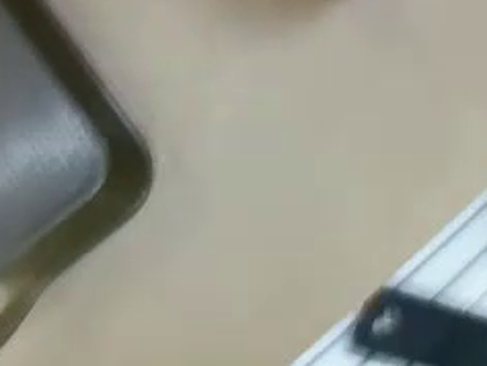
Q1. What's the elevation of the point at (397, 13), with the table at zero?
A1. Approx. 0.0 cm

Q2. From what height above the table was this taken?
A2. Approx. 39.8 cm

